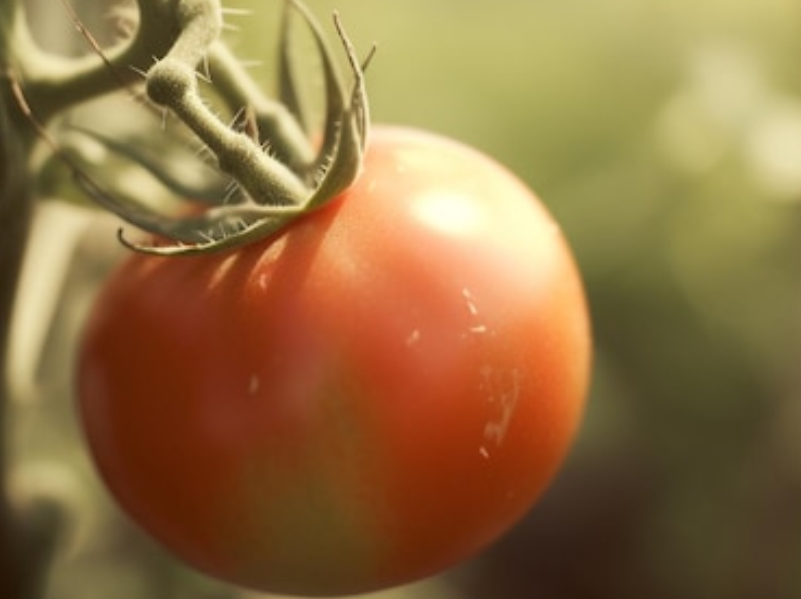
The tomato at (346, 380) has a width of 70 mm.
